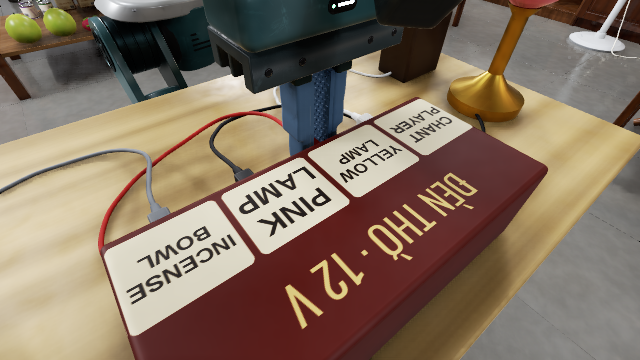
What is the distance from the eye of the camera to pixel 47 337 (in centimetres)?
18.5

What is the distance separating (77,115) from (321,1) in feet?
6.88

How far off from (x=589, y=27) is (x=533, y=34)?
0.58 metres

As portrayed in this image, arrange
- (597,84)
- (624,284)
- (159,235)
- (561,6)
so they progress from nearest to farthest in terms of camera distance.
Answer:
(159,235)
(624,284)
(597,84)
(561,6)

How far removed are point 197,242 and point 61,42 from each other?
91.65 inches

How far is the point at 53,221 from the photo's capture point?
0.24 m

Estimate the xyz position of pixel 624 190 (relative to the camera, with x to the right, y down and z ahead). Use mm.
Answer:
(1369, 47, 1393)

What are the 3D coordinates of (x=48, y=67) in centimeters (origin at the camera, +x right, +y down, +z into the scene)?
(-185.8, -77.0, 212.0)

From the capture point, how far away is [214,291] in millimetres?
135

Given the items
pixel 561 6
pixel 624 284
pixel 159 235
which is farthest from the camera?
pixel 561 6

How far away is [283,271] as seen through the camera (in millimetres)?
142

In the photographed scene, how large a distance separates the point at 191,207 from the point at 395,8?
0.14m

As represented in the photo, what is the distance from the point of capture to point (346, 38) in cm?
17.3

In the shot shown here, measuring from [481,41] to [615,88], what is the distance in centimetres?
97.4

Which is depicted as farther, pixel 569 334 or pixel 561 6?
pixel 561 6

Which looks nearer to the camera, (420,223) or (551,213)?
(420,223)

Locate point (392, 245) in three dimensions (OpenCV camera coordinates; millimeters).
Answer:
(36, 32, 153)

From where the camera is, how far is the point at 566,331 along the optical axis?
0.96 meters

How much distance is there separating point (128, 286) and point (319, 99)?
16.0cm

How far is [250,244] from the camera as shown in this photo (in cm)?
15.2

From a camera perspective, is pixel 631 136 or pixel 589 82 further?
pixel 589 82

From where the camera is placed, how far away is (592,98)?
6.416 feet

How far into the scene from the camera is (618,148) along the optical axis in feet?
1.06
